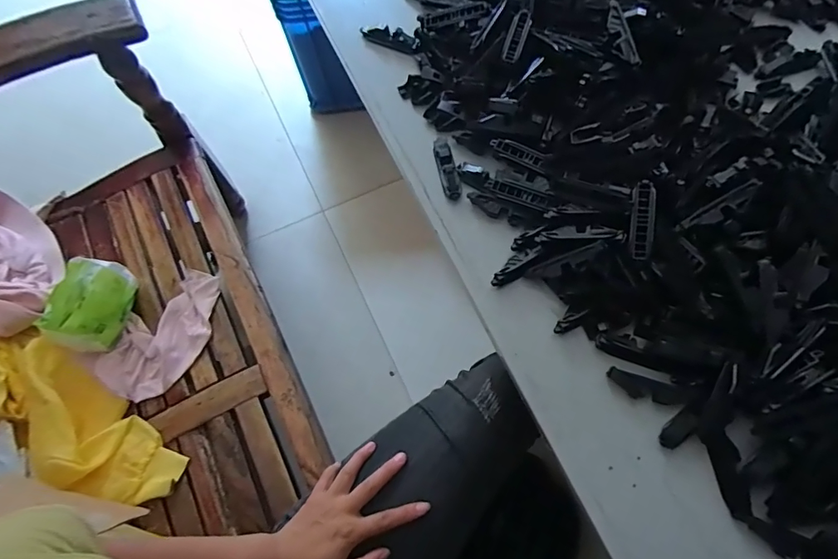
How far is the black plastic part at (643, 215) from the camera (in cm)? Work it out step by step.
Edge pixels: (646, 180), (639, 260)
Actual size ≈ 7.2 cm
Size in the image = sqrt((646 - 639)^2 + (260 - 180)^2) = 80 px
Focal length ≈ 470 px
Depth = focal length * actual size / size in the image = 470 * 7.2 / 80 = 42.3 cm
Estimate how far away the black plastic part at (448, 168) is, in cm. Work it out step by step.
Edge pixels: (439, 136), (455, 201)
Actual size ≈ 7.3 cm
Size in the image = sqrt((455 - 439)^2 + (201 - 136)^2) = 67 px
Depth = focal length * actual size / size in the image = 470 * 7.3 / 67 = 51.2 cm
